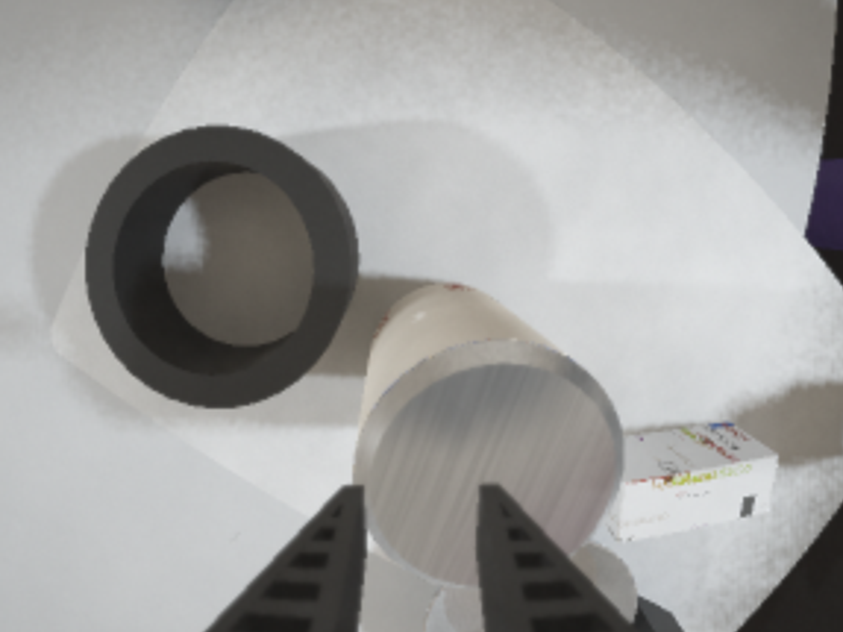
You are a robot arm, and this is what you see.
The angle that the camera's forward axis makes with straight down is 10 degrees.
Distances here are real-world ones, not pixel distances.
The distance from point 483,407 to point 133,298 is 15 cm.
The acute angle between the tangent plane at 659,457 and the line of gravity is 0 degrees.
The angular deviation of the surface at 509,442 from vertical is 90 degrees.
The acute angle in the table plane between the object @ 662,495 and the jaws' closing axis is 4 degrees.
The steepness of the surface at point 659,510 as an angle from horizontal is 0 degrees.
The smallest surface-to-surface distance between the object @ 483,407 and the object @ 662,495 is 5 cm.
